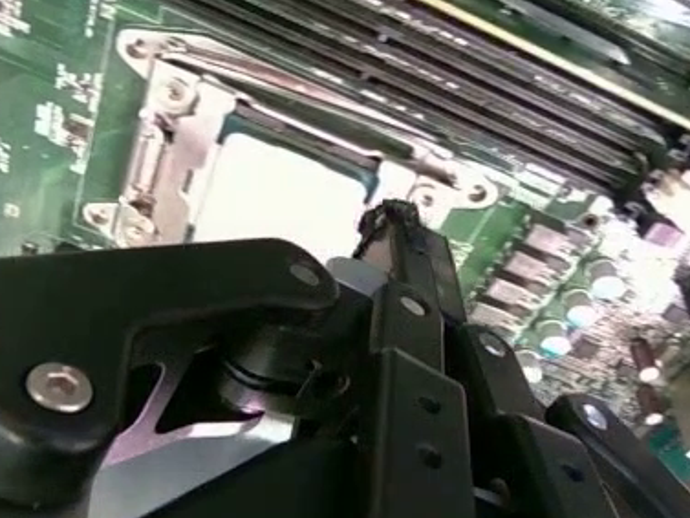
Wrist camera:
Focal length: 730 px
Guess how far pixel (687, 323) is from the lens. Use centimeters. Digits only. 21.7
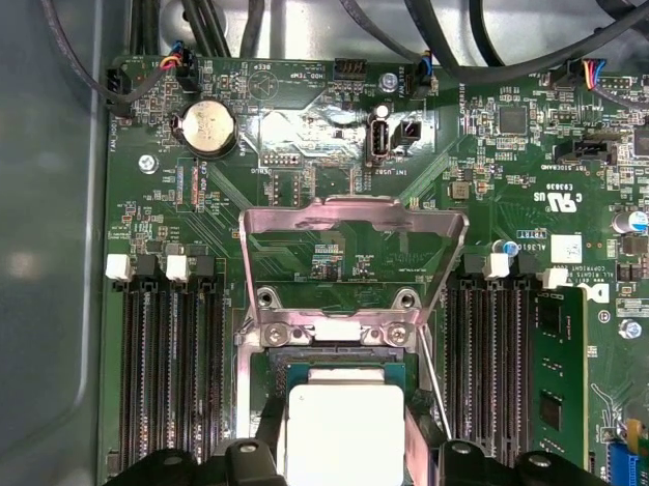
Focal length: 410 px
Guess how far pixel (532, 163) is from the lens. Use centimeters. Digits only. 17.0
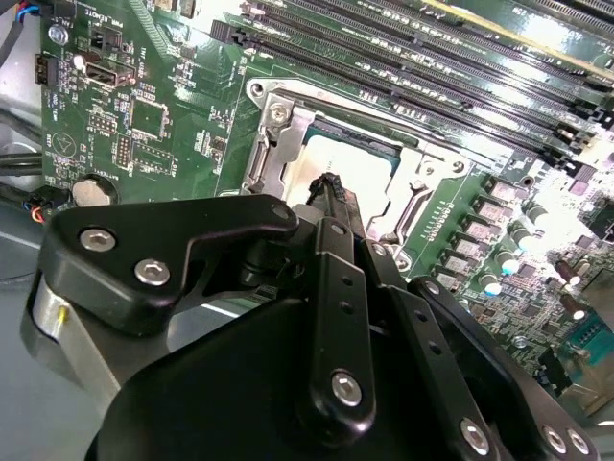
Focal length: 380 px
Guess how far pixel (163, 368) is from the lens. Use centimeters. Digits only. 6.3
